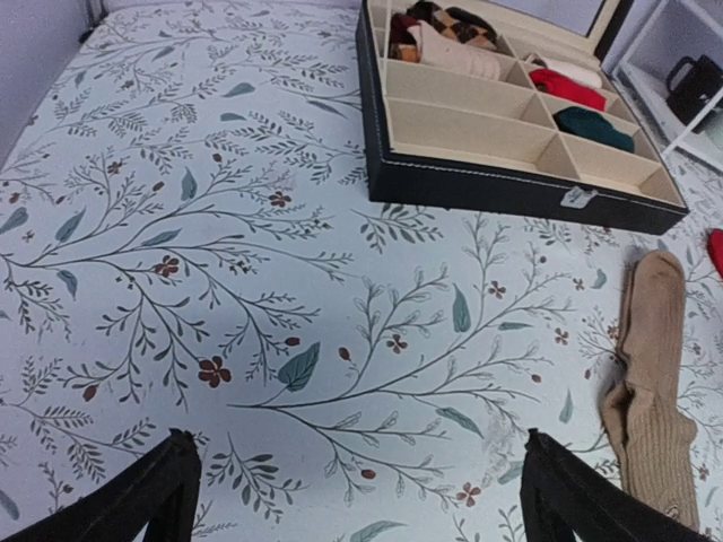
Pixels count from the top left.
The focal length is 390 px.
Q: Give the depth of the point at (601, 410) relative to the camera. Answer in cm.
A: 22.8 centimeters
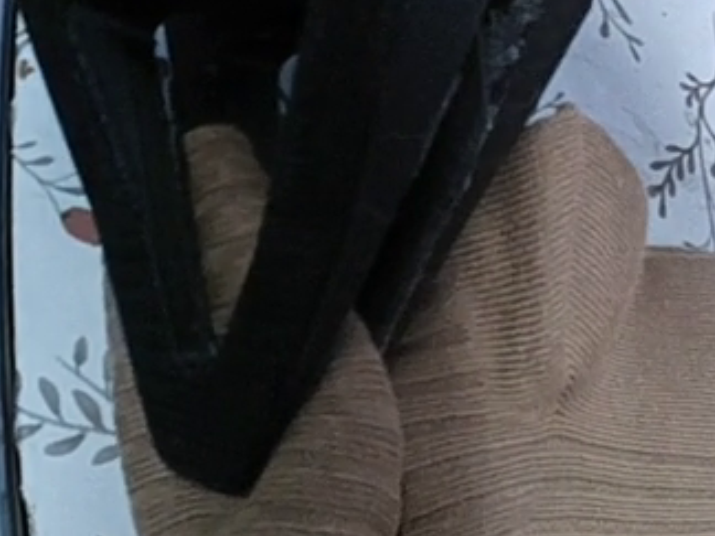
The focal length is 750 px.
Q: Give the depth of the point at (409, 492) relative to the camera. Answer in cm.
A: 10.5 centimeters
